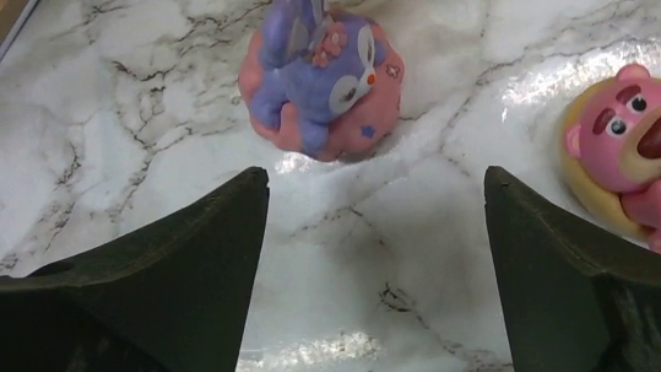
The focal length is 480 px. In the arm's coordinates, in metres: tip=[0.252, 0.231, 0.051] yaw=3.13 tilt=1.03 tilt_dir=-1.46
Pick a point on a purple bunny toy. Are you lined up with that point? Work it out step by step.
Purple bunny toy: at (319, 59)
Going straight down, the gripper lands at: (397, 183)
Offset right in the image ≈ -0.009 m
Offset up in the image ≈ 0.033 m
Image right, in the arm's axes = (cos(yaw), sin(yaw)) = (cos(3.13), sin(3.13)) = (-1.000, 0.012)
Image up, in the arm's axes = (-sin(yaw), cos(yaw)) = (-0.012, -1.000)
Move = offset right · image right + offset up · image up = -0.009 · (-1.000, 0.012) + 0.033 · (-0.012, -1.000) = (0.009, -0.033) m
New position = tip + move = (0.252, 0.231) + (0.009, -0.033) = (0.261, 0.198) m
Distance to move = √(0.009² + (-0.033)²) = 0.034 m
Lined up (within 0.02 m)? 0.034 ≥ 0.02, so no
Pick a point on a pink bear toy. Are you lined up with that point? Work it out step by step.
Pink bear toy: at (640, 122)
Going straight down, the gripper lands at: (397, 183)
Offset right in the image ≈ 0.079 m
Offset up in the image ≈ 0.016 m
Image right, in the arm's axes = (cos(yaw), sin(yaw)) = (cos(3.13), sin(3.13)) = (-1.000, 0.012)
Image up, in the arm's axes = (-sin(yaw), cos(yaw)) = (-0.012, -1.000)
Move = offset right · image right + offset up · image up = 0.079 · (-1.000, 0.012) + 0.016 · (-0.012, -1.000) = (-0.079, -0.015) m
New position = tip + move = (0.252, 0.231) + (-0.079, -0.015) = (0.173, 0.216) m
Distance to move = √((-0.079)² + (-0.015)²) = 0.080 m
Lined up (within 0.02 m)? 0.080 ≥ 0.02, so no
